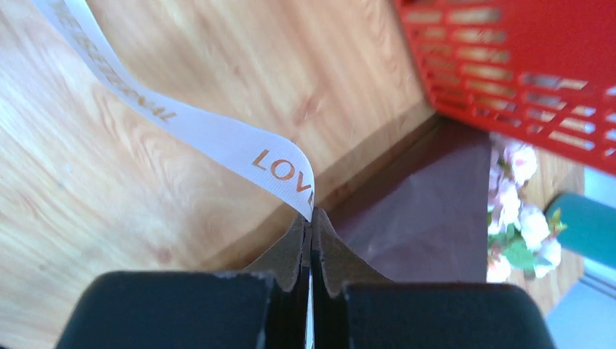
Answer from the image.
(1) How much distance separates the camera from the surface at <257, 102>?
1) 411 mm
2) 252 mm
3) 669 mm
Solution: 2
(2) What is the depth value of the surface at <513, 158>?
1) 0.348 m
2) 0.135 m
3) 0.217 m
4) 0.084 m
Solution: 1
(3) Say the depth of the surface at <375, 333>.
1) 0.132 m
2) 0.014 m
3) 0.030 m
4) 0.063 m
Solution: 3
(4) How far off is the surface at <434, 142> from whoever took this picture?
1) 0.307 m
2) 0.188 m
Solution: 1
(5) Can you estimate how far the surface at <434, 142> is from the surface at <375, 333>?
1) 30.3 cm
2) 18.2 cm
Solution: 1
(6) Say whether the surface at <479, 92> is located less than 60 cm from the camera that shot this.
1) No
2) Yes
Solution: 2
